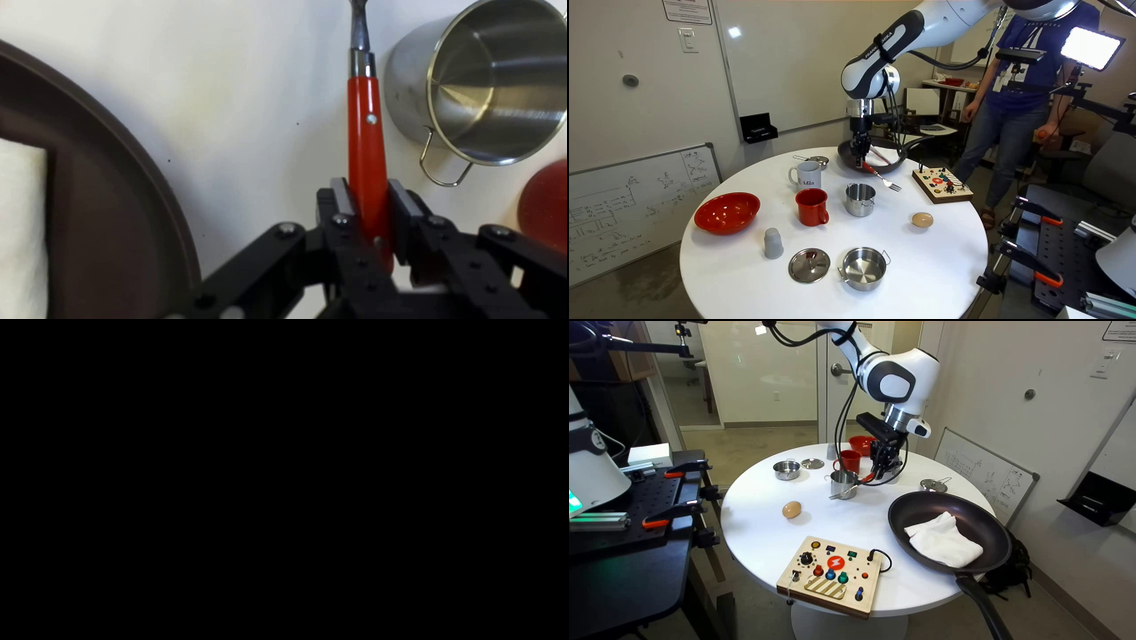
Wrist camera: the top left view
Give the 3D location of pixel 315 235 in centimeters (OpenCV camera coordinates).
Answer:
(1.1, 2.7, 12.8)

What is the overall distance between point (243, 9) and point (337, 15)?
0.064 metres

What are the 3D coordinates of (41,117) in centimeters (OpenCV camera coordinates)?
(-14.5, -2.5, 22.6)

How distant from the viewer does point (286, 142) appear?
25.9cm

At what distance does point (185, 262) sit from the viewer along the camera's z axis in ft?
0.696

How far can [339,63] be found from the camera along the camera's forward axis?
0.833ft

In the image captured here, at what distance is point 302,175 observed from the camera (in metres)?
0.265

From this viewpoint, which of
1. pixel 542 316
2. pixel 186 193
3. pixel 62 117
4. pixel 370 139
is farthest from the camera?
pixel 186 193

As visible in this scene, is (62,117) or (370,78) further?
(62,117)

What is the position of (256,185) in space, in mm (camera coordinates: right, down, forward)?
(-19, 19, 262)

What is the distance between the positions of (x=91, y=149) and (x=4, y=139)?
4.3 centimetres

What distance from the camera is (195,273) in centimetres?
21.5

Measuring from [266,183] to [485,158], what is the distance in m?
0.142

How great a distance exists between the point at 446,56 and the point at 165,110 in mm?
198

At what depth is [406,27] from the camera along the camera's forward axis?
25.6 centimetres

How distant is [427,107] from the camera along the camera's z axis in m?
0.197

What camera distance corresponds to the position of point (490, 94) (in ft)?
0.866

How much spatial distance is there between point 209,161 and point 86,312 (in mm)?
137

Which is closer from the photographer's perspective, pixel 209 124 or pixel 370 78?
pixel 370 78

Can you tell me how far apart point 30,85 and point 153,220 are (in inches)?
4.02

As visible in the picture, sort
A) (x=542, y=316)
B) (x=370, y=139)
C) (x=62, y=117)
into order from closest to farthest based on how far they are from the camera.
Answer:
(x=542, y=316), (x=370, y=139), (x=62, y=117)

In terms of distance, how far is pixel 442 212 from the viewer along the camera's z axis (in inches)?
11.23

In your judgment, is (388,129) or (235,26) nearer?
(235,26)
